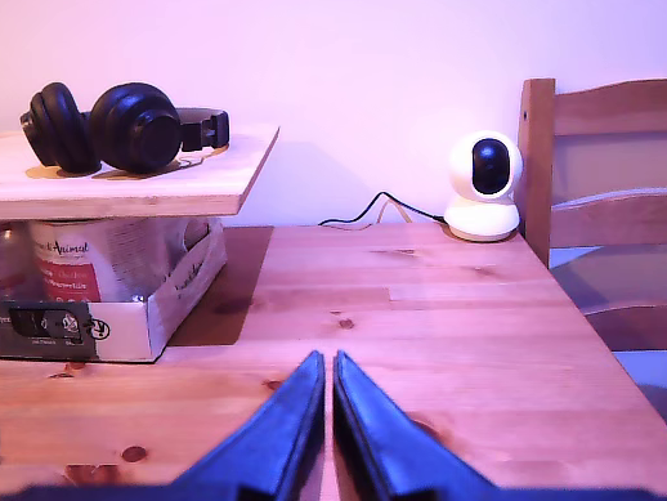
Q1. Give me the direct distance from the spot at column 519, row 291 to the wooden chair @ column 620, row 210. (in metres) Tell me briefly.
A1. Roughly 0.301m in a straight line.

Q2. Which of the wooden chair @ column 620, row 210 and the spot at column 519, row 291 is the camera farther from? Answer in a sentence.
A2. The wooden chair @ column 620, row 210 sits farther back.

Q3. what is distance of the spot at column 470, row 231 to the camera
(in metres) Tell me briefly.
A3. 0.687m or so.

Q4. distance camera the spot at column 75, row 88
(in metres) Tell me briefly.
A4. Roughly 0.682m.

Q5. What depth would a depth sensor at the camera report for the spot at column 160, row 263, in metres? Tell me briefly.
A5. Close to 0.502m.

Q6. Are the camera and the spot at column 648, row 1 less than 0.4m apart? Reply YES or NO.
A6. NO

